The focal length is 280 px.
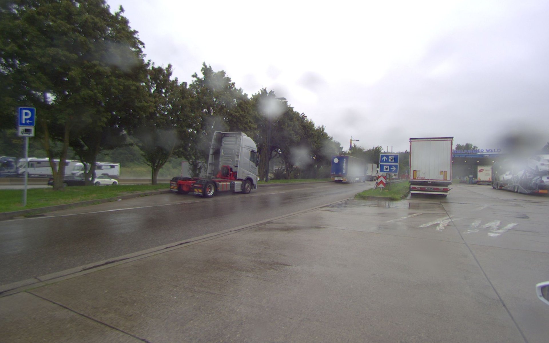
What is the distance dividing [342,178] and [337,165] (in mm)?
1968

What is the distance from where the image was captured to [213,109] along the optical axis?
2131 cm

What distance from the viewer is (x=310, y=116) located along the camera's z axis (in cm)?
4989

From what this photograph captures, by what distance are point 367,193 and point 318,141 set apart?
27.5 meters

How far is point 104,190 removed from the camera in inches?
517

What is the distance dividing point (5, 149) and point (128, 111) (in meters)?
75.4

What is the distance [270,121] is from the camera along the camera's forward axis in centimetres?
3021

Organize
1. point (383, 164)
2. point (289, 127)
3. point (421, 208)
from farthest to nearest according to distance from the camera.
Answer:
point (289, 127), point (383, 164), point (421, 208)

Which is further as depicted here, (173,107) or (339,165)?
(339,165)

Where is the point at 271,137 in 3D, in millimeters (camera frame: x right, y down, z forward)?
(-572, -3925, 32310)

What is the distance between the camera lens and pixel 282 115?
102ft

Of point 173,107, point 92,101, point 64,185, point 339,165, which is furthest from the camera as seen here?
point 339,165

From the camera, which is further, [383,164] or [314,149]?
[314,149]

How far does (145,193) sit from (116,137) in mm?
5284

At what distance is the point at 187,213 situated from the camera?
1532 cm

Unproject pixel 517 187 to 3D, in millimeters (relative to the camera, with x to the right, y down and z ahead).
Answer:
(22221, 1262, 26021)

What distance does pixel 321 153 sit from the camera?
50105 mm

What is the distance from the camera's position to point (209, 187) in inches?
627

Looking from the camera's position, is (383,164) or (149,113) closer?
(149,113)

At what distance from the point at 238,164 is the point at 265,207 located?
26.1 ft

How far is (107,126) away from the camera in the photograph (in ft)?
56.2

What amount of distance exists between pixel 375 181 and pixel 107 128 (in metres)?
17.9

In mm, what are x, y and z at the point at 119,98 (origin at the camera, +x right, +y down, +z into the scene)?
(-8227, -3788, 14704)
